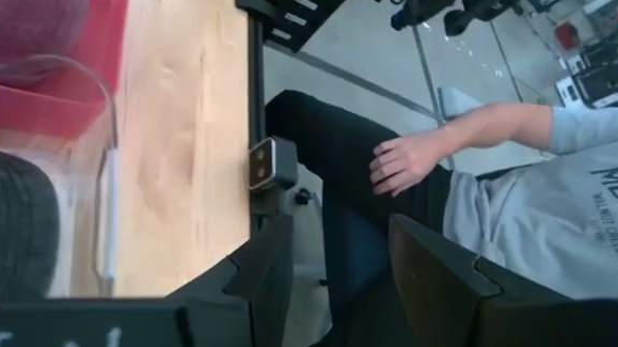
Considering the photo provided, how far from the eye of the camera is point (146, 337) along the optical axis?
36 millimetres

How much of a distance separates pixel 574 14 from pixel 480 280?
15.390 feet

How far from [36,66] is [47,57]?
1.0 cm

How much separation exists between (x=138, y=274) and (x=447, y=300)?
276 millimetres

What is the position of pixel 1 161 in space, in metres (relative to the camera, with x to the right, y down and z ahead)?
(-0.212, -0.008, 0.238)

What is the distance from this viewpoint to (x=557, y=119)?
2.081 feet

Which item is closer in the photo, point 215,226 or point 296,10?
point 215,226

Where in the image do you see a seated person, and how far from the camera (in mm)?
(523, 179), 669 mm

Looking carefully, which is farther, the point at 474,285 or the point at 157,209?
the point at 157,209

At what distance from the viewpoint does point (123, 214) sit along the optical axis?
29.3 cm

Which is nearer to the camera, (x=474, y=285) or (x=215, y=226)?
(x=474, y=285)

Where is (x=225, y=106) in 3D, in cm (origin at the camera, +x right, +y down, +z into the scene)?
(-9.8, -7.9, 40.7)

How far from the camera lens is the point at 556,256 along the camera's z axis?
1.913ft

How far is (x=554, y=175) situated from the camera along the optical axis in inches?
24.64

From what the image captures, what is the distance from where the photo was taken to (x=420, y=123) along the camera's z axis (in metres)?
2.00

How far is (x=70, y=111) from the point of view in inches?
9.91

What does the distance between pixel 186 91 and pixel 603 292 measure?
669 mm

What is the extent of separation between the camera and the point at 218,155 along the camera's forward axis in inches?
14.73
